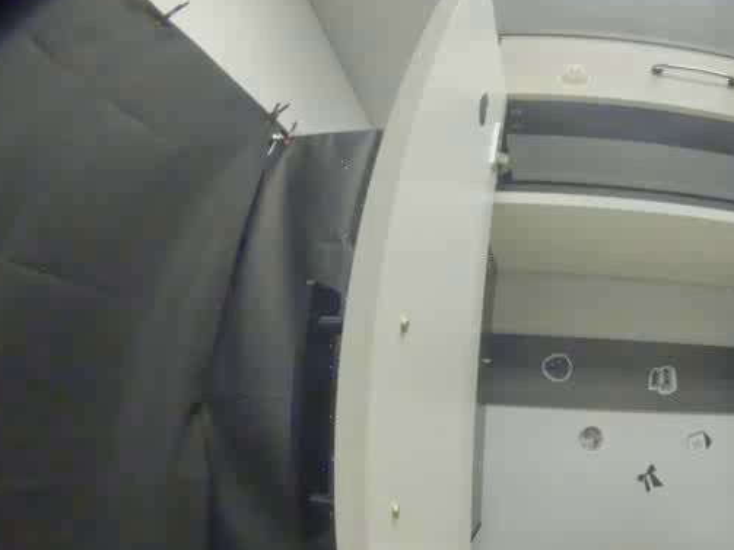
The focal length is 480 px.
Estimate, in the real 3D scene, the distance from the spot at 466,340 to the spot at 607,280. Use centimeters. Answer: 37.6
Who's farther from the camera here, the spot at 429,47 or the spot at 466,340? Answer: spot at 466,340
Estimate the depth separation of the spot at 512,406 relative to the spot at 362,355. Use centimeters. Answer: 42.5
